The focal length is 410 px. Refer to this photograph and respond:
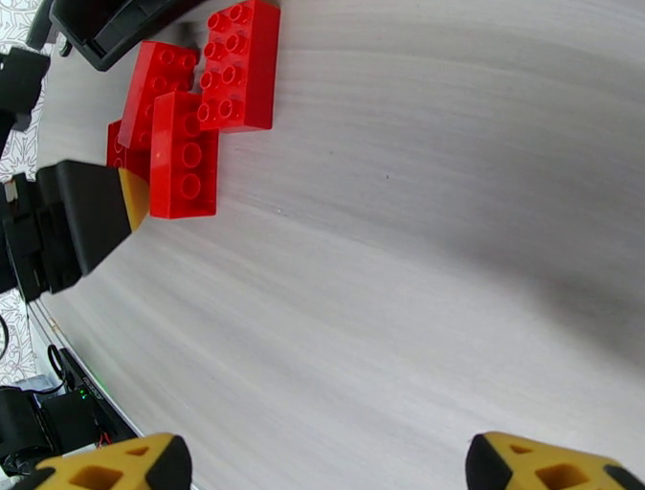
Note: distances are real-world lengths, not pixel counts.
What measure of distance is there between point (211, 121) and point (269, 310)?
0.095m

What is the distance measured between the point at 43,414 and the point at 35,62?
1.099ft

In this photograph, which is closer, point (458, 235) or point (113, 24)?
point (458, 235)

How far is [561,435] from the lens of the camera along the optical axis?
0.119 meters

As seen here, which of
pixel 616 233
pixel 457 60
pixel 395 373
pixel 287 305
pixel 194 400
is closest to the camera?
pixel 616 233

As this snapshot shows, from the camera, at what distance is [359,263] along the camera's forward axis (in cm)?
16.4

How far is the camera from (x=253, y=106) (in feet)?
0.562

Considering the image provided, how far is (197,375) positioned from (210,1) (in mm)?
234

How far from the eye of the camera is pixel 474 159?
13.3 centimetres

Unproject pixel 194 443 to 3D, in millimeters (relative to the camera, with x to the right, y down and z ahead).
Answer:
(-95, 143, 257)

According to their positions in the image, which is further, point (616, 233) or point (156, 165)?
point (156, 165)

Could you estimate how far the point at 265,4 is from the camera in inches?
6.51

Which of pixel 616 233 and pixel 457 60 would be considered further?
pixel 457 60

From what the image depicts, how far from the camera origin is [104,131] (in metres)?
0.289

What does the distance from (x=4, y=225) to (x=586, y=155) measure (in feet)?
0.811

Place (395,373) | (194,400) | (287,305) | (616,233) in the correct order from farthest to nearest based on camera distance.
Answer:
1. (194,400)
2. (287,305)
3. (395,373)
4. (616,233)

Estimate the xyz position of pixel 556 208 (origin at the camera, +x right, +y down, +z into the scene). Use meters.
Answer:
(0.078, -0.013, 0.118)

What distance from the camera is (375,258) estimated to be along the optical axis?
160 mm

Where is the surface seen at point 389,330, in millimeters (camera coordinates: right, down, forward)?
(27, 34, 159)

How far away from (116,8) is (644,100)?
1.054ft

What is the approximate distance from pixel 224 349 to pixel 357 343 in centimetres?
8.9

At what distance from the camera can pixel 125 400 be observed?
31.8cm

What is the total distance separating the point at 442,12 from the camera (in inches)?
5.16
